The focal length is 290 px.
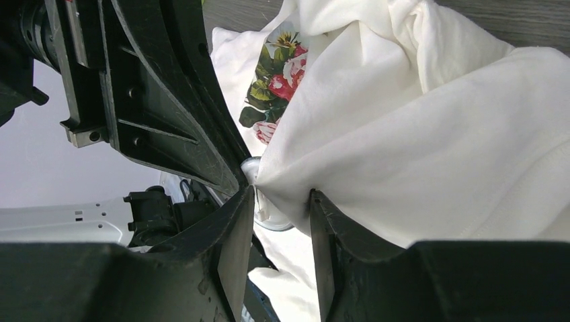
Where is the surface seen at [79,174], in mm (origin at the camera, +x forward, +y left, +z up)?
(664, 478, -29)

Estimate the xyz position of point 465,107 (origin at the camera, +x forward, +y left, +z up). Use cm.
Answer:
(15.2, -9.4, 2.9)

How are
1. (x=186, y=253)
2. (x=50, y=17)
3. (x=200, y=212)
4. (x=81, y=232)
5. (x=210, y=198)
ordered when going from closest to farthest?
1. (x=186, y=253)
2. (x=50, y=17)
3. (x=81, y=232)
4. (x=200, y=212)
5. (x=210, y=198)

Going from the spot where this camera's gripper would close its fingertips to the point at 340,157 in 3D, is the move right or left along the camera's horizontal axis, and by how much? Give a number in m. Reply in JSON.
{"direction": "right", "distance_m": 0.030}

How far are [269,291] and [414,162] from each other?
0.30 meters

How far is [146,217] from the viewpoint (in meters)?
0.45

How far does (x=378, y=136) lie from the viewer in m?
0.15

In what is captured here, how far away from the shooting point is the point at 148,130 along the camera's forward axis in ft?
0.56

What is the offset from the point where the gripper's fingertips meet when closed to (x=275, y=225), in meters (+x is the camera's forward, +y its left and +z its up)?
(0.014, 0.003, -0.019)

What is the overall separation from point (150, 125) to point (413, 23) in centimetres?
16.6

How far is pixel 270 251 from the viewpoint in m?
0.40

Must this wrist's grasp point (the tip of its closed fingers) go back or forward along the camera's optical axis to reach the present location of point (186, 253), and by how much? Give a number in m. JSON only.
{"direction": "back", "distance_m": 0.084}

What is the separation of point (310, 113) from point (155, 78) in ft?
0.26

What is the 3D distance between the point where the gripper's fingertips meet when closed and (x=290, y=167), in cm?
1.7

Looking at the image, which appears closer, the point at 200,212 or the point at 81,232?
the point at 81,232

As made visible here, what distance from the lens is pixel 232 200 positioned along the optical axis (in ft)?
0.39

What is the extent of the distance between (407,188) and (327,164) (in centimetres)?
4.9

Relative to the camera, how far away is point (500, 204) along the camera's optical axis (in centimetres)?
15.6

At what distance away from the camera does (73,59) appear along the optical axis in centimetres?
14.5

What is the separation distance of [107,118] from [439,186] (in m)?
0.19

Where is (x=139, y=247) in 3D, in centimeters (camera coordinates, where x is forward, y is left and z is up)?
(43.1, 22.0, -12.8)

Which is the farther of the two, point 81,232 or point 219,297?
point 81,232

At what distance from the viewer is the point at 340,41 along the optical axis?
18.3cm

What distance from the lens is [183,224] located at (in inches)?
19.19

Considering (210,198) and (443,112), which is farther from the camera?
(210,198)

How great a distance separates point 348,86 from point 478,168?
8.2 cm

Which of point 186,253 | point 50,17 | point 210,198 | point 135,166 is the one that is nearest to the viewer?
point 186,253
